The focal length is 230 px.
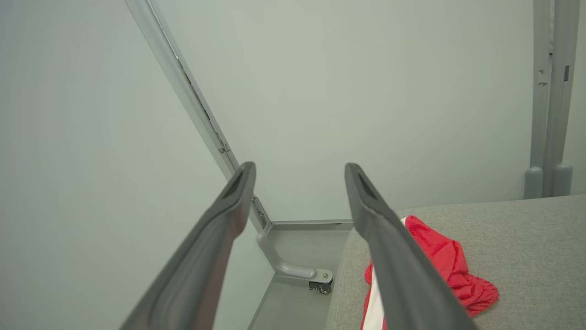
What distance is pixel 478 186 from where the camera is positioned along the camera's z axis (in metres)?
0.64

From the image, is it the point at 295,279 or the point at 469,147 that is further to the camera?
the point at 295,279

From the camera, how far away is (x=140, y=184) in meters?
0.47

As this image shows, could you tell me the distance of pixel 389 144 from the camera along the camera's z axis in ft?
2.24

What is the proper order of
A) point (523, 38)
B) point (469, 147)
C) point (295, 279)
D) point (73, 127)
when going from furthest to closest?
point (295, 279) → point (469, 147) → point (523, 38) → point (73, 127)

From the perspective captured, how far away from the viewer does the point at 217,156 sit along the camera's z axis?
64.9 cm

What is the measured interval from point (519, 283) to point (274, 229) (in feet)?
3.02

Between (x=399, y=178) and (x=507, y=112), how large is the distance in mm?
323

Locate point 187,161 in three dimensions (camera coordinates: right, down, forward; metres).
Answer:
(-0.266, 0.009, 0.566)

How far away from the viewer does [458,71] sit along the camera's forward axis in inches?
20.92

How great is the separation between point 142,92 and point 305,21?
45.0 centimetres

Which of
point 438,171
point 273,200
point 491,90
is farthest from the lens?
point 273,200

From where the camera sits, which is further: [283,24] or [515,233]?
[283,24]

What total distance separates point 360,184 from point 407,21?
60.2 cm

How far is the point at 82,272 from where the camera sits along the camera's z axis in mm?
365

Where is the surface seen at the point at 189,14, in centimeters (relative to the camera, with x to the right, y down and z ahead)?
(-33.8, -47.2, 72.0)

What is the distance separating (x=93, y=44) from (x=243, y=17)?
1.295 feet

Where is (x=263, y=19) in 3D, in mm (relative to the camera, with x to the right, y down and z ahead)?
(-85, -404, 643)

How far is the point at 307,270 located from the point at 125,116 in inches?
26.02

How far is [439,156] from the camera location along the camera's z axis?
0.65 meters

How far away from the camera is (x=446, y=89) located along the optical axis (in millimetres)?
558

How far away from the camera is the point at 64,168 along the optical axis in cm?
36.7
